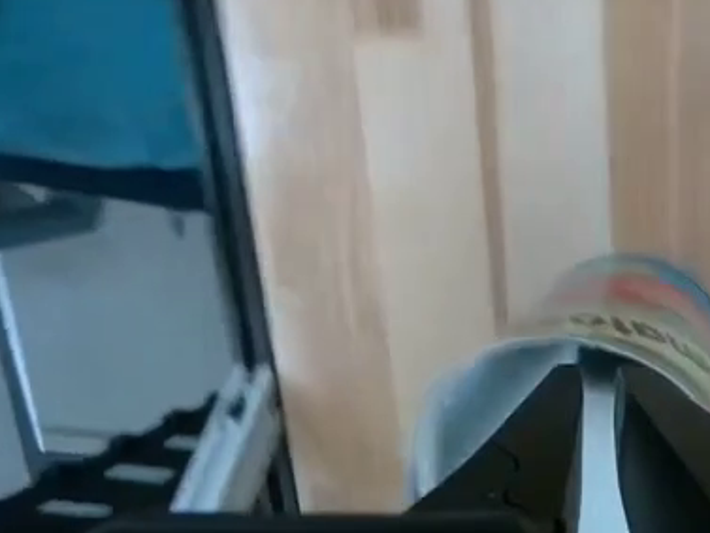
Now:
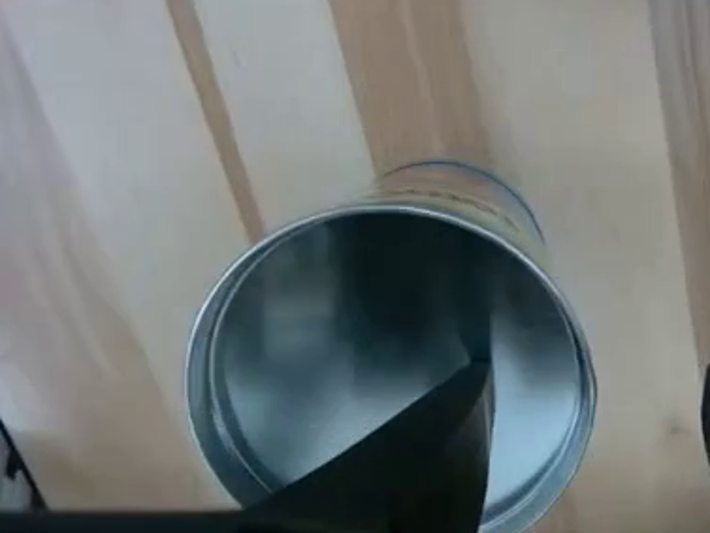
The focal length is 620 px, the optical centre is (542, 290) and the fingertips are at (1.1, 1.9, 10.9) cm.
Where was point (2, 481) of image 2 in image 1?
[266, 413]
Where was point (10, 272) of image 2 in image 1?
[310, 250]
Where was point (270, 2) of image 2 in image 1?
[556, 77]
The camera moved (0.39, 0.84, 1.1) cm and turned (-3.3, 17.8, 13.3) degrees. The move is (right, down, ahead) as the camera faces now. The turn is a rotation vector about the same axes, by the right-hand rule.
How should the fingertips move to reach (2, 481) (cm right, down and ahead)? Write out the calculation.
Same point in image 1: (266, 413)
Lens distortion: small, but the shift is too small to rely on once the turn is undone
Estimated depth ~ 19.9 cm
Right of the camera ~ -17.6 cm
Down from the camera ~ 6.2 cm
Offset = (right, down, depth) - fingertips = (-17.6, 6.2, 19.9) - (1.1, 1.9, 10.9) = (-18.7, 4.3, 9.0) cm
Would the fingertips close on that exact spot? no
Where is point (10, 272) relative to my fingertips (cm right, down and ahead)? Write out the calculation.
Same point in image 1: (310, 250)
Lens distortion: small, but the shift is too small to rely on once the turn is undone
Estimated depth ~ 18.6 cm
Right of the camera ~ -16.2 cm
Down from the camera ~ -0.6 cm
Offset = (right, down, depth) - fingertips = (-16.2, -0.6, 18.6) - (1.1, 1.9, 10.9) = (-17.3, -2.5, 7.7) cm
Would the fingertips close on that exact spot? no
